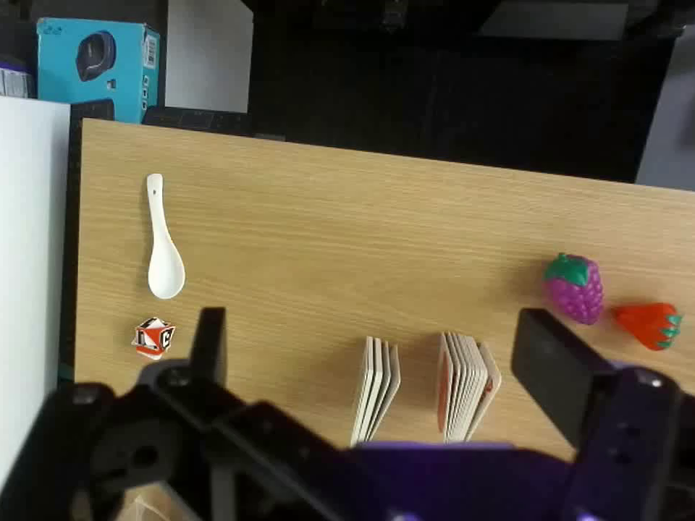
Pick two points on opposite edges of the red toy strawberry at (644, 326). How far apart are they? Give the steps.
Real size ≈ 4.2 cm
Edge pixels: (644, 302), (644, 346)
Size in pixels = 346 - 302 = 44 px
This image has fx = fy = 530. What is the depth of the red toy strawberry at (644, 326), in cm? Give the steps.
Distance from the camera = focal length * real size / size in pixels = 530 * 4.2 / 44 = 50.6 cm
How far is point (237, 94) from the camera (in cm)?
137.3
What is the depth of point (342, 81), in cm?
131.3
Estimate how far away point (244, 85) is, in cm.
139.0
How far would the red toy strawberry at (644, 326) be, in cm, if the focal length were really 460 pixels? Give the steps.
Distance from the camera = focal length * real size / size in pixels = 460 * 4.2 / 44 = 43.9 cm
